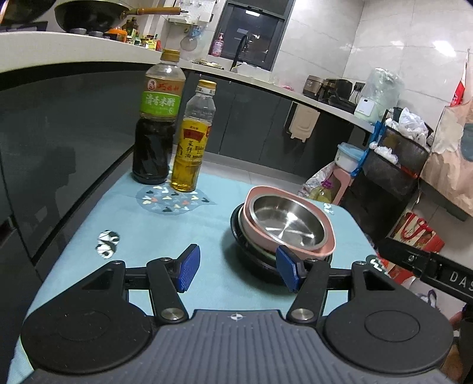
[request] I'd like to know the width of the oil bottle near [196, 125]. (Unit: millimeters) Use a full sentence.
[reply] The estimated width of the oil bottle near [196, 125] is 53 mm.
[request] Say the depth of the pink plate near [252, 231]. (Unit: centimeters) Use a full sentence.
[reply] The camera is separated from the pink plate near [252, 231] by 27.1 cm.
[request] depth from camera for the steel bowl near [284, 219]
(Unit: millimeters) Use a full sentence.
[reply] Looking through the camera, the steel bowl near [284, 219] is about 352 mm away.
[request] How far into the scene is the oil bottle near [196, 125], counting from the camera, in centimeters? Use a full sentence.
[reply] The estimated depth of the oil bottle near [196, 125] from the camera is 37.1 cm.
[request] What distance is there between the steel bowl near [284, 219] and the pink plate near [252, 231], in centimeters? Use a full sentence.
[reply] The pink plate near [252, 231] lies at a distance from the steel bowl near [284, 219] of about 10.1 cm.
